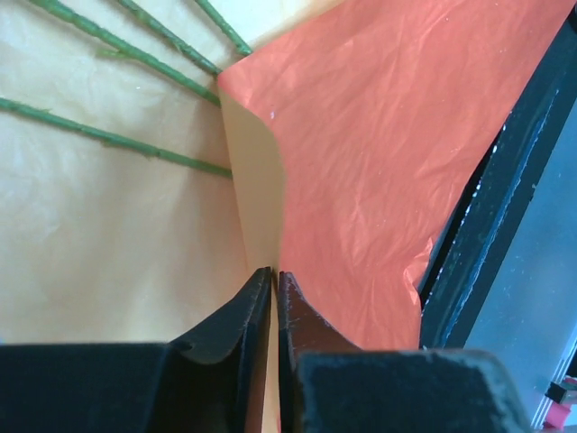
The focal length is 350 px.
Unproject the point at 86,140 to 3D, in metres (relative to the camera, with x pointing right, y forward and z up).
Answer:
(-0.096, 0.160, 0.036)

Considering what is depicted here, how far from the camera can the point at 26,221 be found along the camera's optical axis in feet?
0.510

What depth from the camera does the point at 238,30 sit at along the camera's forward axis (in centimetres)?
18.4

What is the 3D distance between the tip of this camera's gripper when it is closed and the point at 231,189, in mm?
77

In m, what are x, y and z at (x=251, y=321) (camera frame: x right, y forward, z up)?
(-0.011, 0.090, -0.026)

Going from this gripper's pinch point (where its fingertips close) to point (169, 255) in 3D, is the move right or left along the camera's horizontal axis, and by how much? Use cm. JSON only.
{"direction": "left", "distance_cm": 6.2}

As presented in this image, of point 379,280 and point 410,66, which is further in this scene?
point 379,280

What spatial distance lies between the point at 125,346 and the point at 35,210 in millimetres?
159

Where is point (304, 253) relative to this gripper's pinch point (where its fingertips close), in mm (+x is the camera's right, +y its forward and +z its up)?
(15, 91, 2)

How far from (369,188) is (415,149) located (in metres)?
0.053

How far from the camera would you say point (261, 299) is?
109mm

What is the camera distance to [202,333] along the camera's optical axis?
0.082 metres

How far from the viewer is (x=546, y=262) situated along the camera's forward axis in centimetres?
50.0

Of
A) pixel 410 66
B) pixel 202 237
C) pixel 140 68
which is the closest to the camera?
pixel 140 68

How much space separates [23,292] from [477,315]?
0.436 meters

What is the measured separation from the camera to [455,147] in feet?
0.985

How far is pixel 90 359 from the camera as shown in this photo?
0.106 feet

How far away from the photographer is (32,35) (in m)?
0.140

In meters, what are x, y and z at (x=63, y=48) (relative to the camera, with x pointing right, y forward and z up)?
(-0.097, 0.146, 0.072)

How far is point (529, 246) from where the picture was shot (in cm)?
45.1

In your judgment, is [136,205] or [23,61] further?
[136,205]

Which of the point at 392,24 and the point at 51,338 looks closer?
the point at 51,338

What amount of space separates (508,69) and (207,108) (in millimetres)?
276

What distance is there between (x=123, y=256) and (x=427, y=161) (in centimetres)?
23.4

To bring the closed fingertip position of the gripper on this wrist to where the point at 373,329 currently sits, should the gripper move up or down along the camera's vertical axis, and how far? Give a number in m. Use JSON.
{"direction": "down", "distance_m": 0.065}

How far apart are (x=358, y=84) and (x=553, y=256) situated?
1.503 ft

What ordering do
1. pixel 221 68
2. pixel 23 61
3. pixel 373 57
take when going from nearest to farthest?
pixel 23 61 < pixel 221 68 < pixel 373 57
